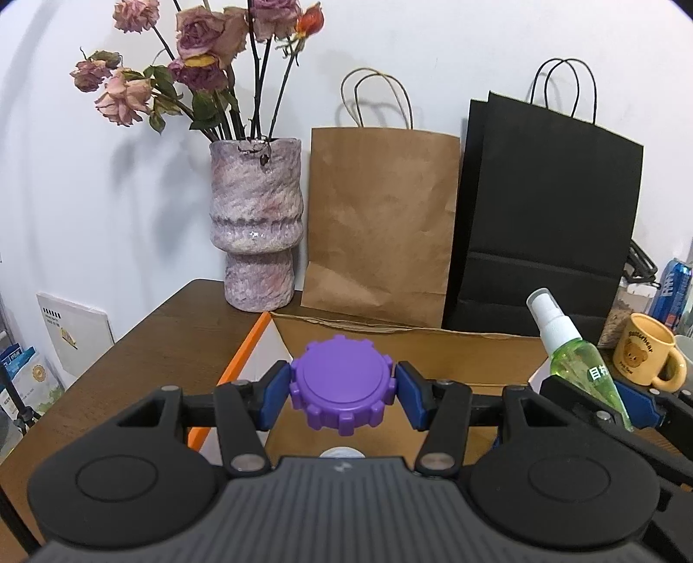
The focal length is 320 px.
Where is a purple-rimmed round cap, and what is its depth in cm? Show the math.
Location: (342, 383)
Endpoints: (292, 375), (394, 395)
Size in the image = √((394 - 292)² + (395 - 375)²) = 104 px
Physical size ≈ 4.5 cm
Depth = focal length · physical size / size in the image = 320 · 4.5 / 104 = 13.8 cm
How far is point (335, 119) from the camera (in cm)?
43.2
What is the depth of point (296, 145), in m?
0.383
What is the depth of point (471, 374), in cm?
32.9
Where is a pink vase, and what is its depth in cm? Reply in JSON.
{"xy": [256, 211], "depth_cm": 37.8}
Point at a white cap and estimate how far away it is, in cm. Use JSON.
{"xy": [557, 329], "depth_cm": 14.9}
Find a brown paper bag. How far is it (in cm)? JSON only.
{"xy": [383, 188], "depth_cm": 40.5}
